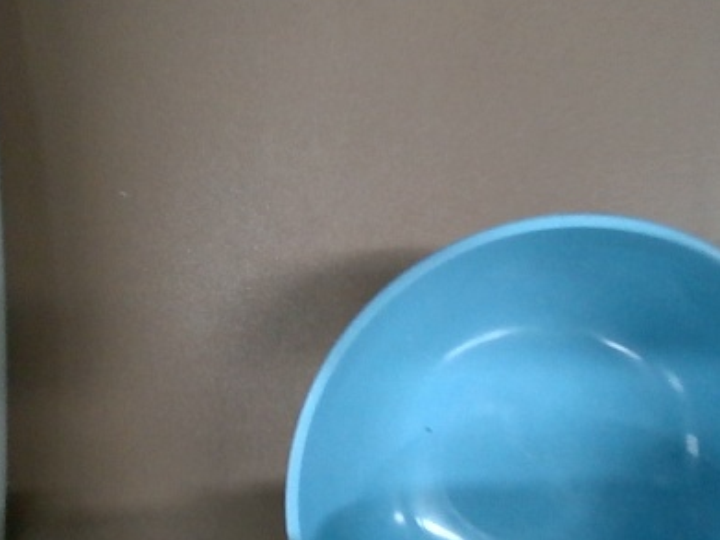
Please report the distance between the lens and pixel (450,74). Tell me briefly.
The estimated depth of pixel (450,74) from the camera is 222 mm.
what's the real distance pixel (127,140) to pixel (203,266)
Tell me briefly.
The vector from pixel (127,140) to pixel (203,266) has a length of 44 mm.
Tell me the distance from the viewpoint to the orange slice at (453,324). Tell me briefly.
This image doesn't seem to have an orange slice in it.
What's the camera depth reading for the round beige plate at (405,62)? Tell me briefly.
I can't see the round beige plate here.
